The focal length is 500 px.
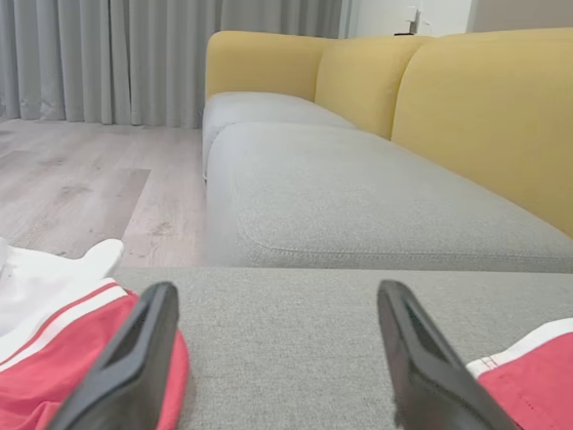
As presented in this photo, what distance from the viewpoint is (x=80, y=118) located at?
141.38 inches

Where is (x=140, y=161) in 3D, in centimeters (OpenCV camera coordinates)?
(-73.9, -26.8, 256.5)

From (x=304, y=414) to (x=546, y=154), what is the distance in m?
0.864

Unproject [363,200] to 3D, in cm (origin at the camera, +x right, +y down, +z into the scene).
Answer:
(12.4, -2.2, 81.9)

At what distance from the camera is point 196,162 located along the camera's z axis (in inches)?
104.97

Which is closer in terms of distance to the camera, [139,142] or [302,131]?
[302,131]

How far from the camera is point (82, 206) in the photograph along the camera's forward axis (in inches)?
71.28

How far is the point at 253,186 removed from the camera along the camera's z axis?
0.911 m

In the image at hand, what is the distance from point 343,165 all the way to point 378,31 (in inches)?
80.56

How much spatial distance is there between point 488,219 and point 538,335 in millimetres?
525

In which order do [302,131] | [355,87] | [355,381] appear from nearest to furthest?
[355,381], [302,131], [355,87]

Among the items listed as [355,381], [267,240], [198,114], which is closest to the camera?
[355,381]

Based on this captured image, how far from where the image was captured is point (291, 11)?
12.027 feet

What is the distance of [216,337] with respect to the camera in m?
0.350

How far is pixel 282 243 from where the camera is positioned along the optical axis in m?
0.688

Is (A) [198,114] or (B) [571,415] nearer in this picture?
(B) [571,415]

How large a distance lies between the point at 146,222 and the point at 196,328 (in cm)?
142.6

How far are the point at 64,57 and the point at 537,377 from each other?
3.777m

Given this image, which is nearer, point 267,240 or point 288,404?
point 288,404

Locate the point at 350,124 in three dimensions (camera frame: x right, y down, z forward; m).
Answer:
(0.239, -0.338, 1.938)

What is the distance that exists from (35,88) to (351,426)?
12.471 feet

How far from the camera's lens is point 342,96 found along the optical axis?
2.294 metres

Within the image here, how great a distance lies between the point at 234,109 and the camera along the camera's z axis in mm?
2029
